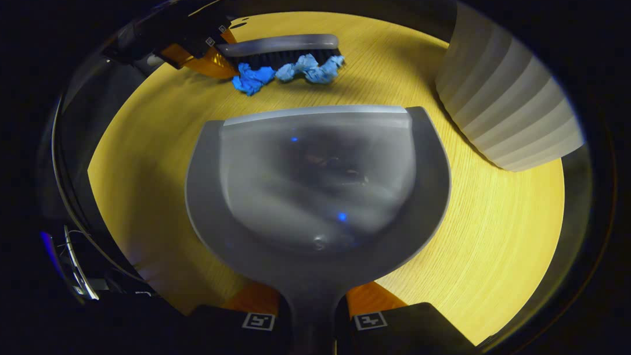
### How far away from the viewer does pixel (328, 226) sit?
~5.5 in

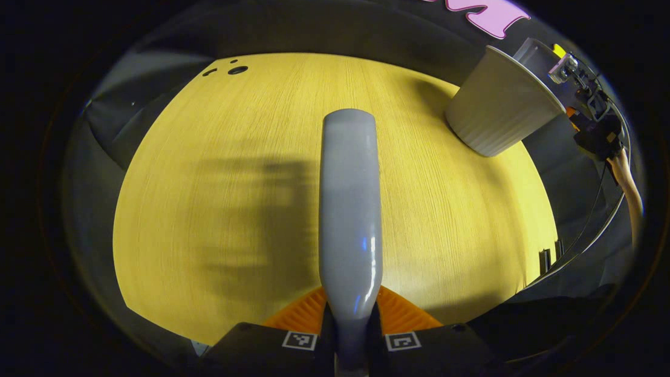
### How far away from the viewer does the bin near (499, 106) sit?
~8.8 in

